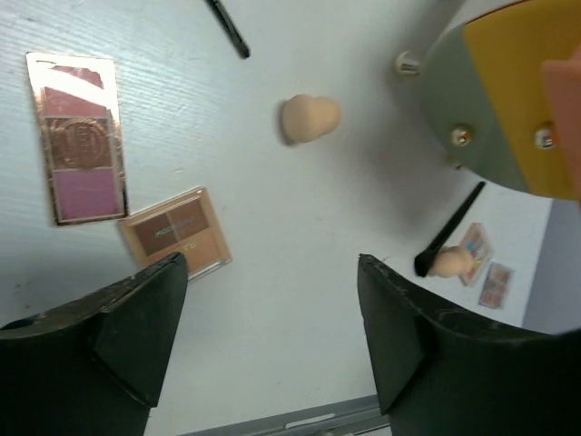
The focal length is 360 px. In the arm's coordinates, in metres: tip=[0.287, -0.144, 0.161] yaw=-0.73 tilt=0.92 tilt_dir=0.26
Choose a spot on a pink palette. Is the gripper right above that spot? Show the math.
Pink palette: at (73, 86)
Spot straight below the gripper: (165, 219)
Error right in the picture ≈ -0.053 m
Error up in the picture ≈ 0.089 m
Picture right, in the arm's axes = (cos(yaw), sin(yaw)) = (cos(-0.73), sin(-0.73)) = (0.745, -0.667)
Picture up, in the arm's axes = (-sin(yaw), cos(yaw)) = (0.667, 0.745)
Move = error right × picture right + error up × picture up = -0.053 × (0.745, -0.667) + 0.089 × (0.667, 0.745) = (0.020, 0.102) m
New position = tip + move = (0.287, -0.144) + (0.020, 0.102) = (0.307, -0.042) m
Distance to move = √(0.020² + 0.102²) = 0.104 m
Lined up (within 0.02 m)? 0.104 ≥ 0.02, so no
